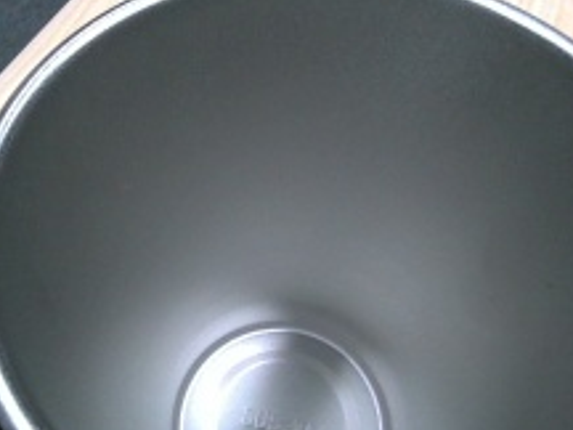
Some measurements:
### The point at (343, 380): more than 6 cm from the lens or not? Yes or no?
Yes.

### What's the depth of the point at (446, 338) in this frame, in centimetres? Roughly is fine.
11 cm.

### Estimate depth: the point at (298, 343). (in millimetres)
140 mm.

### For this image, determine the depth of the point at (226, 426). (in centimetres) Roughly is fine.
13 cm.

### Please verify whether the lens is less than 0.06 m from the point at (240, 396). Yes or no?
No.

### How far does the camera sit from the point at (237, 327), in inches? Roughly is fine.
5 in.

